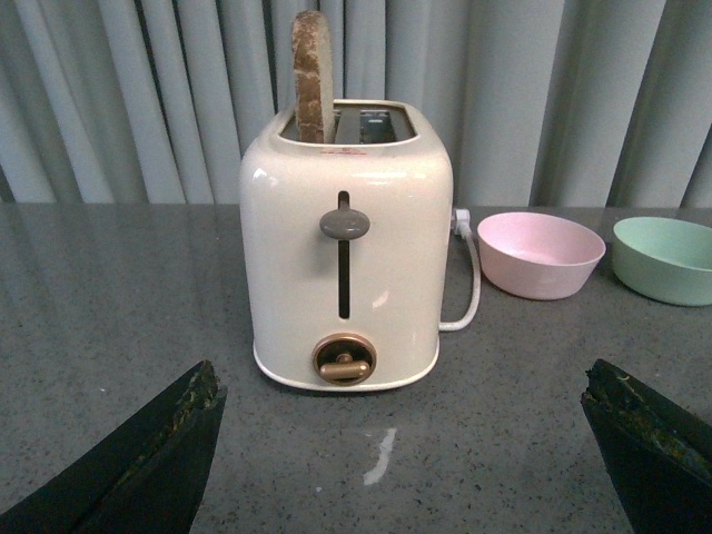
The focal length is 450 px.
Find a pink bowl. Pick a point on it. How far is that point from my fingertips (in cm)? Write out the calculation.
Where the fingertips would meet: at (400, 354), depth ≈ 10.2 cm
Pink bowl: at (552, 244), depth ≈ 47.0 cm
Forward = object depth − fingertip depth = 47.0 − 10.2 = 36.8 cm
Right of the fingertips ≈ 19.9 cm
Down from the fingertips ≈ -5.0 cm
Straight-line distance = √(forward² + right² + down²) = √(36.8² + 19.9² + (-5.0)²) = 42.1 cm
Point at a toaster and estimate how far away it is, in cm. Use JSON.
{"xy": [345, 219], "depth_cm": 21.2}
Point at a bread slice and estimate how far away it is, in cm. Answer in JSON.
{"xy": [309, 36], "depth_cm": 27.3}
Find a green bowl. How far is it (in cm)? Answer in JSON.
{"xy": [673, 269], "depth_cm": 38.5}
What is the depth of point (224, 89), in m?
0.534
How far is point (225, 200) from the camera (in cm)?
61.9
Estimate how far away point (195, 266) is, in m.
0.463
